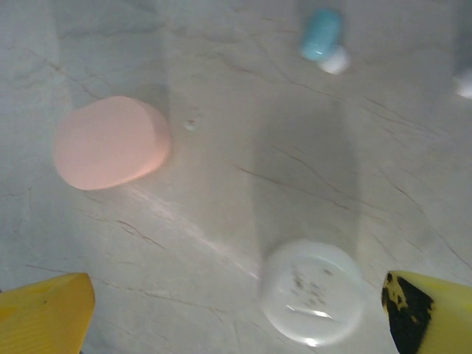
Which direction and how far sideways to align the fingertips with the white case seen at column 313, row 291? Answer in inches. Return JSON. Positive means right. {"right_in": 1.4}
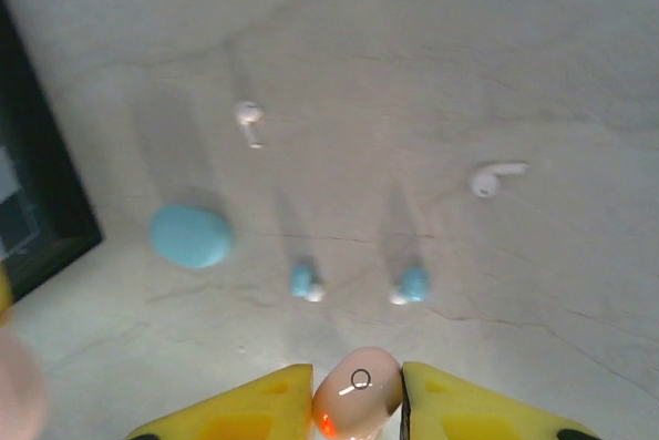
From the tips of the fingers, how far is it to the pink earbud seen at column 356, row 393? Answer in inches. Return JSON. {"result_in": 0.4}
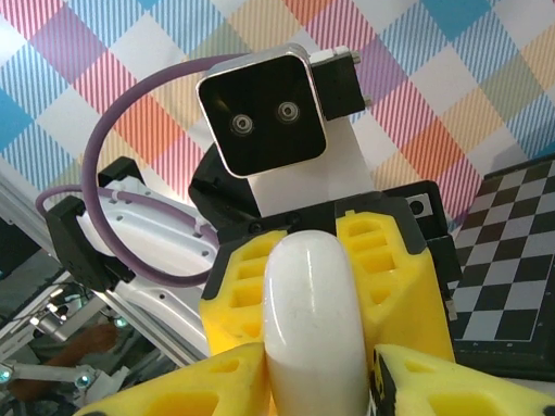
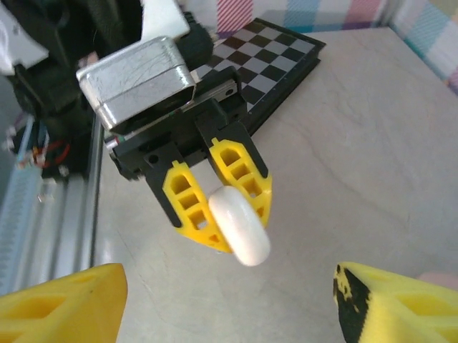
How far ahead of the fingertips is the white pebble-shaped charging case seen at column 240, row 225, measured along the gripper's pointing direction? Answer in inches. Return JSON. {"result_in": 2.0}
